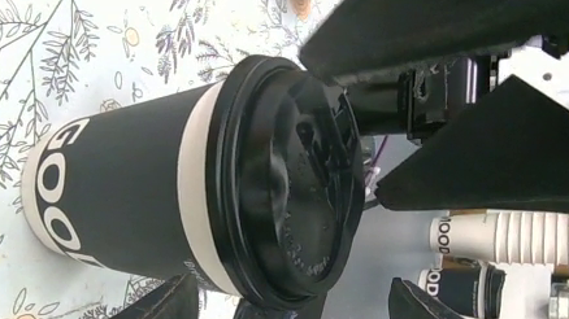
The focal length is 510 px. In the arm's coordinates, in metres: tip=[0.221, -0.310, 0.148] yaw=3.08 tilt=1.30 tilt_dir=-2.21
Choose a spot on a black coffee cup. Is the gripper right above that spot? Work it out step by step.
Black coffee cup: pixel (225, 182)
Going straight down, the gripper lands at: (245, 286)
Gap right in the image ≈ -0.016 m
Gap up in the image ≈ 0.030 m
Image right, in the arm's axes = (cos(yaw), sin(yaw)) = (cos(3.08), sin(3.08)) = (-0.998, 0.062)
Image up, in the arm's axes = (-sin(yaw), cos(yaw)) = (-0.062, -0.998)
Move = gap right * image right + gap up * image up = -0.016 * (-0.998, 0.062) + 0.030 * (-0.062, -0.998) = (0.014, -0.031) m
Goal = tip + move = (0.221, -0.310) + (0.014, -0.031) = (0.235, -0.341) m
Distance to move = sqrt(0.014^2 + (-0.031)^2) = 0.034 m
Lined up (within 0.02 m)? 0.034 >= 0.02, so no
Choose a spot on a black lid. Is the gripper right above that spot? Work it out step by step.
Black lid: pixel (283, 143)
Going straight down, the gripper lands at: (245, 286)
Gap right in the image ≈ 0.000 m
Gap up in the image ≈ 0.043 m
Image right, in the arm's axes = (cos(yaw), sin(yaw)) = (cos(3.08), sin(3.08)) = (-0.998, 0.062)
Image up, in the arm's axes = (-sin(yaw), cos(yaw)) = (-0.062, -0.998)
Move = gap right * image right + gap up * image up = 0.000 * (-0.998, 0.062) + 0.043 * (-0.062, -0.998) = (-0.003, -0.043) m
Goal = tip + move = (0.221, -0.310) + (-0.003, -0.043) = (0.218, -0.353) m
Distance to move = sqrt((-0.003)^2 + (-0.043)^2) = 0.043 m
Lined up (within 0.02 m)? 0.043 >= 0.02, so no
